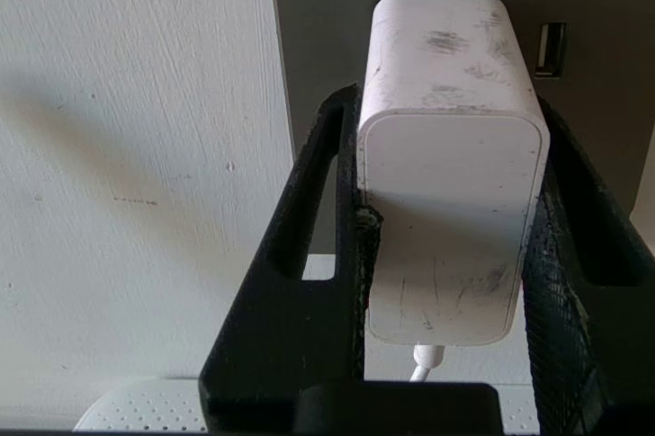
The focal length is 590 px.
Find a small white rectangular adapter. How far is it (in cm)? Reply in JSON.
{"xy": [453, 129], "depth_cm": 8.5}
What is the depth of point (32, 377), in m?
0.19
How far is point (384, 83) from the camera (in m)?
0.09
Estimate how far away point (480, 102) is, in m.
0.09
